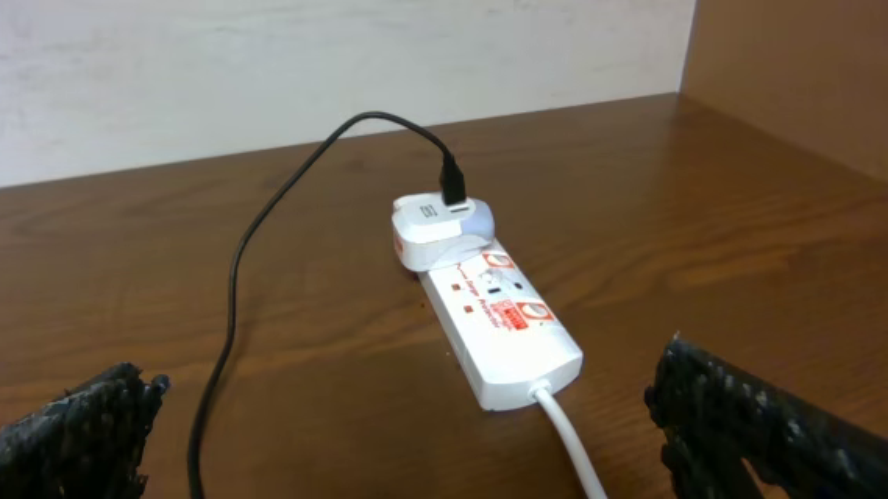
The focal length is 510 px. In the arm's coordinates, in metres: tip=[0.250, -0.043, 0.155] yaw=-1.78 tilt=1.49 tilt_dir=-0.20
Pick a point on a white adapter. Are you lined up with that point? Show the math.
White adapter: at (442, 233)
Spot straight below the gripper: below the picture
Offset right in the picture ≈ 0.032 m
Offset up in the picture ≈ 0.227 m
Picture right, in the arm's axes = (cos(yaw), sin(yaw)) = (cos(-1.78), sin(-1.78)) = (-0.208, -0.978)
Picture up, in the arm's axes = (-sin(yaw), cos(yaw)) = (0.978, -0.208)
Move = offset right × picture right + offset up × picture up = 0.032 × (-0.208, -0.978) + 0.227 × (0.978, -0.208) = (0.215, -0.079) m
New position = tip + move = (0.250, -0.043) + (0.215, -0.079) = (0.465, -0.122) m
Length of the move = √(0.215² + (-0.079)²) = 0.229 m
Lined up (within 0.02 m)? 0.229 ≥ 0.02, so no
